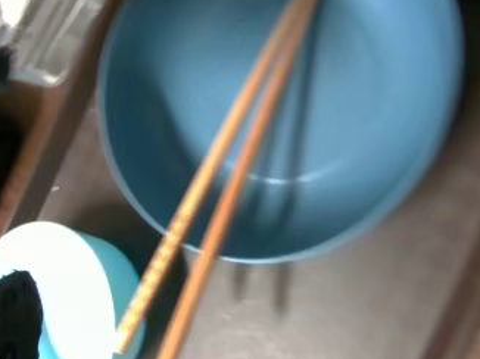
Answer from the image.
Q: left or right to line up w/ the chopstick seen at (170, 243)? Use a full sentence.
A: In this image, the chopstick seen at (170, 243) sits on the gripper's left.
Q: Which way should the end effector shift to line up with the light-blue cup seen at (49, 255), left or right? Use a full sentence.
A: The light-blue cup seen at (49, 255) lies to the gripper's left.
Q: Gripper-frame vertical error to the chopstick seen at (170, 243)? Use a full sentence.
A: The up/down offset of the chopstick seen at (170, 243) from the tool axis, in gripper coordinates, is 78 mm down.
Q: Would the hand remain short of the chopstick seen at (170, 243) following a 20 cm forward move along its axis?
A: No
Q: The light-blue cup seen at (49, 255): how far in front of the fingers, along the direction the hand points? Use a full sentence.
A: Looking down the gripper's axis, the fingertips are behind the light-blue cup seen at (49, 255) by 190 mm.
